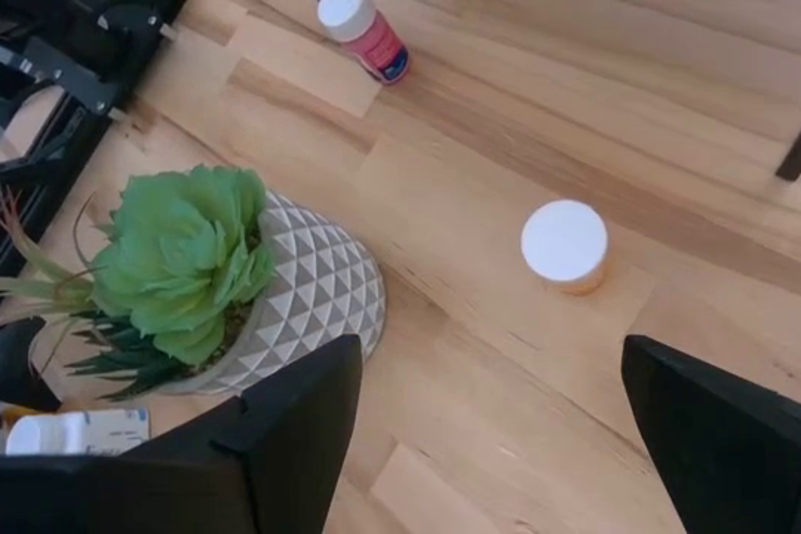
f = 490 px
1. For a person facing the camera, which one is on their left, the white-capped bottle at column 562, row 248 or the potted plant at column 218, row 282?
the white-capped bottle
2. If a scanner swept across the photo starting from its left edge, which would it reach first, the potted plant at column 218, row 282 or the white-capped bottle at column 562, row 248?
the potted plant
